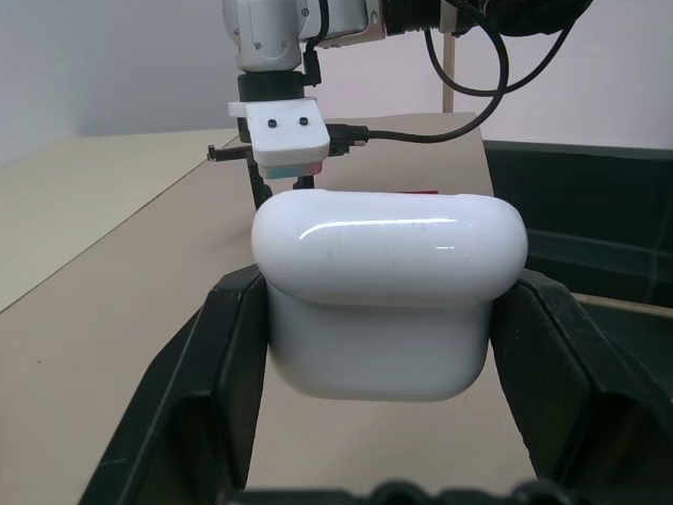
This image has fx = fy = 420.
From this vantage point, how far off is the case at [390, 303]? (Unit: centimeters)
7.9
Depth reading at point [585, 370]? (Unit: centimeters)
6.0
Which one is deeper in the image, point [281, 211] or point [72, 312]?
point [72, 312]
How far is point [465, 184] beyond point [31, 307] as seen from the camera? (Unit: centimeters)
8.2
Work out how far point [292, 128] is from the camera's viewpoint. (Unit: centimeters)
25.5
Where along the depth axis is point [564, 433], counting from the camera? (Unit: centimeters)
6.4
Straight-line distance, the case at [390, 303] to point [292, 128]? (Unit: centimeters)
19.9
